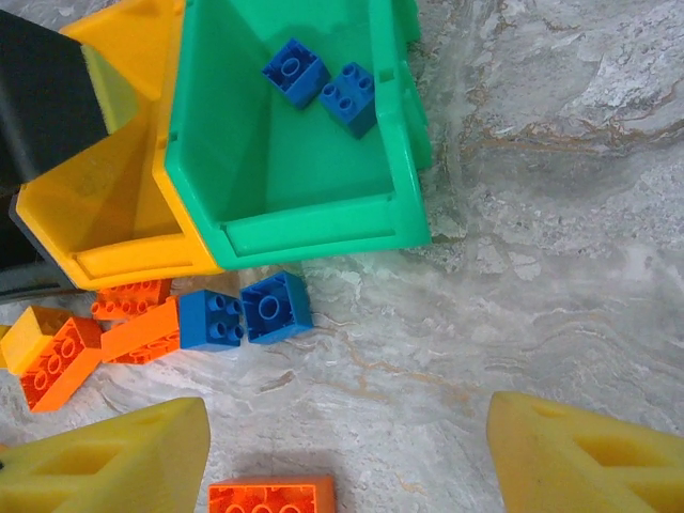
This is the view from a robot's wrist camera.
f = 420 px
Query: For a person facing the camera, which one is on their left, the blue brick at x=276, y=301 or the orange-red studded plastic brick at x=70, y=358?
(A) the blue brick
(B) the orange-red studded plastic brick
Result: (A) the blue brick
Query: To increase the gap between the orange-red studded plastic brick at x=70, y=358 and the blue brick at x=276, y=301 by moving only the orange-red studded plastic brick at x=70, y=358, do I sweep it left or right in the image?
(A) left
(B) right
Result: (A) left
